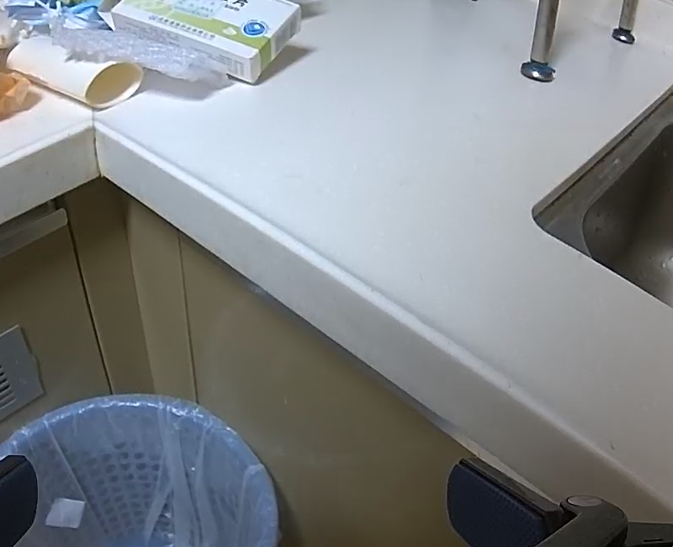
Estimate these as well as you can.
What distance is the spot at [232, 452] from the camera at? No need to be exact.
roughly 48 cm

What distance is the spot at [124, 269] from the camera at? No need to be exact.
roughly 48 cm

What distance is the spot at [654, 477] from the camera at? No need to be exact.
roughly 20 cm

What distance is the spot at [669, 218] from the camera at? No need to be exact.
roughly 57 cm

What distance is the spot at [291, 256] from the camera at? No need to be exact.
roughly 29 cm

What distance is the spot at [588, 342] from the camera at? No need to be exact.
roughly 25 cm

